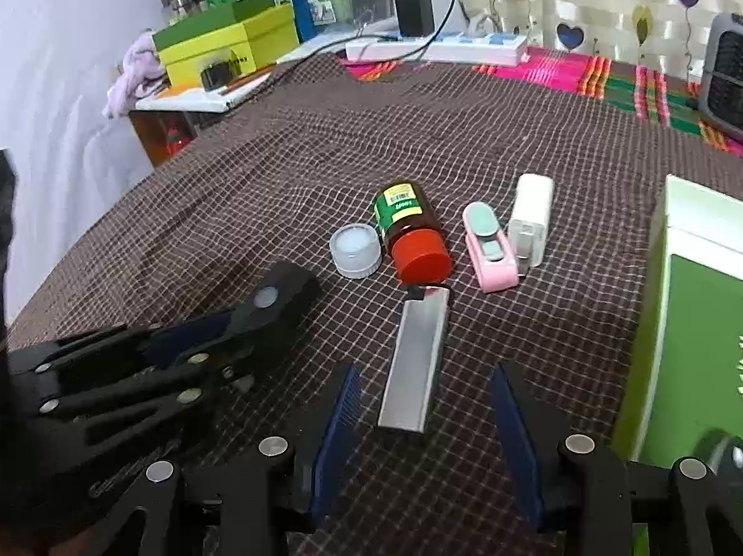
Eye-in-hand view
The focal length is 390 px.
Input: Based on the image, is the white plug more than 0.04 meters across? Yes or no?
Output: No.
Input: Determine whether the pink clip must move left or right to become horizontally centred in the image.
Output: Left.
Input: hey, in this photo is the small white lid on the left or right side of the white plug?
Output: Left.
